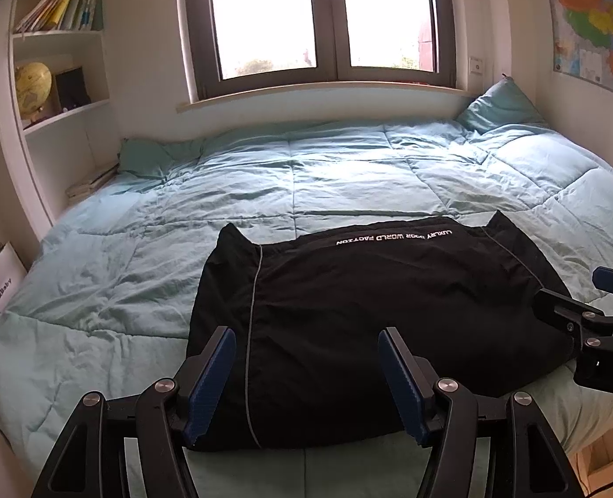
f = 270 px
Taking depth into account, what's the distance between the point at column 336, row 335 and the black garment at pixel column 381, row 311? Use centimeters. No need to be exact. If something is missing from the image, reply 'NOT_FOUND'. 5 cm
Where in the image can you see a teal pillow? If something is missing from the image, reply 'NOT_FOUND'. column 504, row 107
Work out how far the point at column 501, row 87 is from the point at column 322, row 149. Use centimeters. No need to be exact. 82 cm
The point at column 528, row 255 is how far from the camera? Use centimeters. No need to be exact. 32 cm
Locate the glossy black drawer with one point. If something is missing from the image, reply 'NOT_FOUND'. NOT_FOUND
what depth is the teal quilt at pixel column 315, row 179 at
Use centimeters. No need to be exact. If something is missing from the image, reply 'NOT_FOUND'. 73 cm
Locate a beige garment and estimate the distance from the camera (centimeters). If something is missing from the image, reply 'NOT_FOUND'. NOT_FOUND
